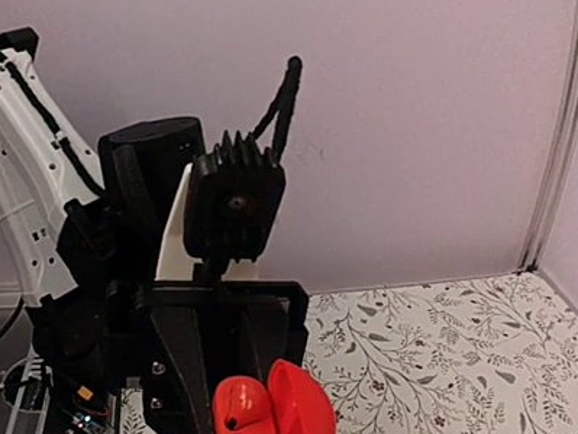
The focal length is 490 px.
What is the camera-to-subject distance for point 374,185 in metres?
0.752

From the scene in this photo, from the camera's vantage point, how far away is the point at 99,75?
58.8 cm

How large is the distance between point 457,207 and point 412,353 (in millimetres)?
283

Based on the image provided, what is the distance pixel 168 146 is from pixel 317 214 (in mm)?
499

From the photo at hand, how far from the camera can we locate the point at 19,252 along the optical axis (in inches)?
17.18

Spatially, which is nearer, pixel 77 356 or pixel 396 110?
pixel 77 356

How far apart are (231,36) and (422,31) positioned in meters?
0.269

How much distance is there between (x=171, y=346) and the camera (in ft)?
0.629

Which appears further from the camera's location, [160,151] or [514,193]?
[514,193]

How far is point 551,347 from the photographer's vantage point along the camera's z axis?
0.651 meters

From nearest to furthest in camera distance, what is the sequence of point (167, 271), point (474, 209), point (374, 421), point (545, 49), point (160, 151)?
point (167, 271), point (160, 151), point (374, 421), point (545, 49), point (474, 209)

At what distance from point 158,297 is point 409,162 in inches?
23.42

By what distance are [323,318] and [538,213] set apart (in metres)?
0.462

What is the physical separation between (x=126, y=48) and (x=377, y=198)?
429 mm

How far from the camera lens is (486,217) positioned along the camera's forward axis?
82.8cm

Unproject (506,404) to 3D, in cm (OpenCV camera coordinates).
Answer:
(28.0, 23.0, 55.6)

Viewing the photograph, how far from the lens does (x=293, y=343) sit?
24.1cm

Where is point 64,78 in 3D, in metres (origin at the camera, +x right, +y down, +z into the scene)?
(-0.286, -0.183, 0.578)

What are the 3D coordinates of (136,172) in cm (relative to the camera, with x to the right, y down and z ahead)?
(-8.6, -2.5, 27.1)

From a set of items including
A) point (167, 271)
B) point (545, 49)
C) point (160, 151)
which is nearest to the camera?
point (167, 271)

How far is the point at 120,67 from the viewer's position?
59.0 cm

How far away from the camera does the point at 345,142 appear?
0.708 metres

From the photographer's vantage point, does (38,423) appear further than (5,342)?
No
